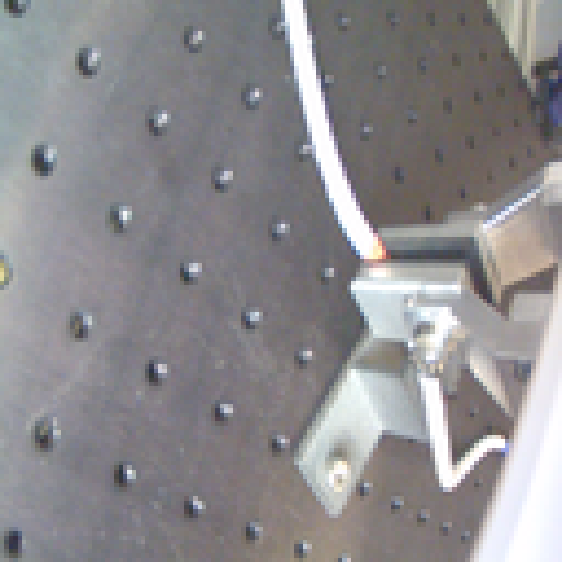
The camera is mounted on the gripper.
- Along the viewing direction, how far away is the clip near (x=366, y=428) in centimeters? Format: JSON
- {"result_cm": 16.8}
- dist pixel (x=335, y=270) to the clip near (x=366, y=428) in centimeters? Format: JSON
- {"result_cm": 4.7}
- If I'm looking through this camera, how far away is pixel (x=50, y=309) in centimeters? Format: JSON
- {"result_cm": 10.7}
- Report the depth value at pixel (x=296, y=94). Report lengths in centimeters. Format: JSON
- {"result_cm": 15.4}
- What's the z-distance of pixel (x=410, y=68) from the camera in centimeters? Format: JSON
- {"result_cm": 19.3}
